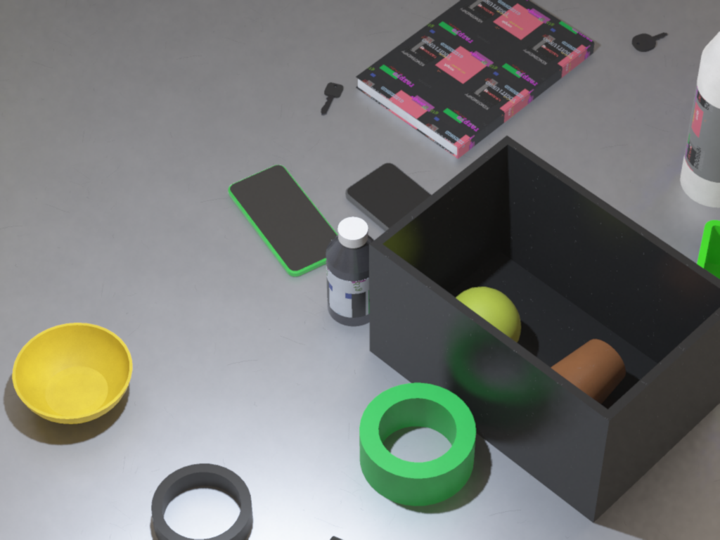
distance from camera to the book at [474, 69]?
About 2.34m from the camera.

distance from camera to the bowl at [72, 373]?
About 2.08m from the camera.

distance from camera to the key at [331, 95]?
About 2.33m from the camera.

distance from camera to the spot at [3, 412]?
About 2.06m from the camera.

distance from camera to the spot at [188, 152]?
About 2.28m from the camera.

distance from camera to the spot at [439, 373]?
About 2.02m from the camera.

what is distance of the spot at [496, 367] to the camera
Estimated at 1.93m.

